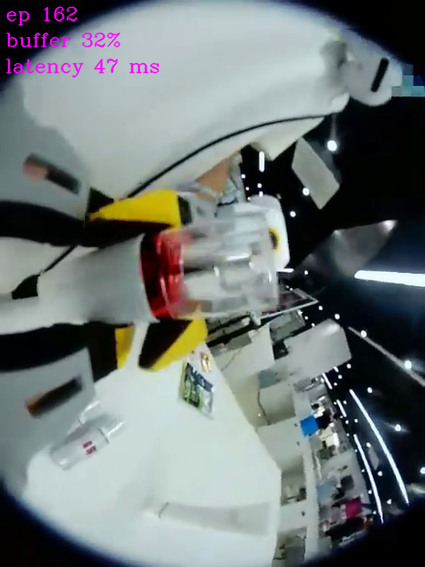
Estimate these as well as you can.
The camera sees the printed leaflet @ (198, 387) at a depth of seventeen inches.
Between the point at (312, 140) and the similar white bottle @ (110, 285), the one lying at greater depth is the point at (312, 140).
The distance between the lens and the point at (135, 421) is nine inches.
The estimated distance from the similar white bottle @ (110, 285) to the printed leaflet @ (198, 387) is eighteen inches.
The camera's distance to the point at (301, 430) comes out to seventy-five inches.
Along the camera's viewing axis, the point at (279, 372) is one hundred fifty-eight inches out.
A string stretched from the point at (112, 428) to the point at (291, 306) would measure twenty-seven inches.
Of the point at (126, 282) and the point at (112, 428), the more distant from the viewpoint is the point at (112, 428).
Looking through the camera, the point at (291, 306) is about twenty-seven inches away.
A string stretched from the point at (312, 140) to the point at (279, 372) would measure one hundred eighty-nine inches.
